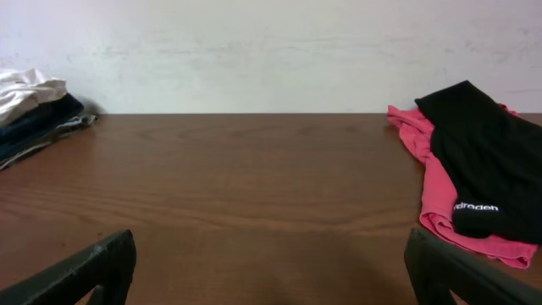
Input: Please estimate how far the tiny white logo lies ahead of the gripper tips along its pointing axis. Round it. Tell me briefly.
Output: About 20 centimeters, forward only.
Input: How far sideways must you move the gripper to be aligned with the tiny white logo? Round it. Tell me briefly.
Output: Maybe 23 centimeters to the right.
